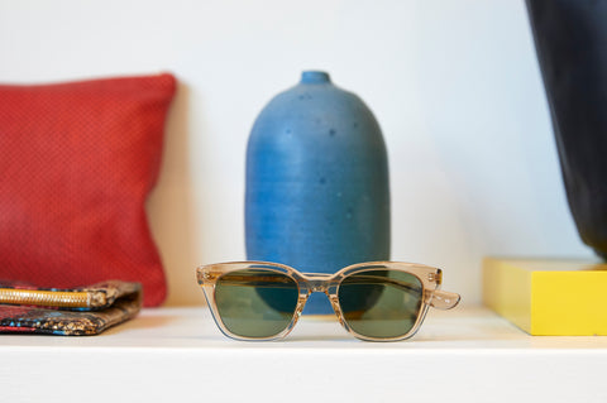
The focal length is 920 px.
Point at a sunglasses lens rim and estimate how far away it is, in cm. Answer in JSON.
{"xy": [373, 301], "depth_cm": 55.4}
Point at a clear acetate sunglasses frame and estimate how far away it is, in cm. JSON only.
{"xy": [330, 289], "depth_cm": 55.3}
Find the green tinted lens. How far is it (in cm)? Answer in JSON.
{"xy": [381, 302], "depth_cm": 55.7}
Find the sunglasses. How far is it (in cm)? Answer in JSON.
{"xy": [345, 289], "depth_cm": 55.5}
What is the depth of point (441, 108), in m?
0.754
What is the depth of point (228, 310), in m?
0.552
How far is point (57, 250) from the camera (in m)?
0.700
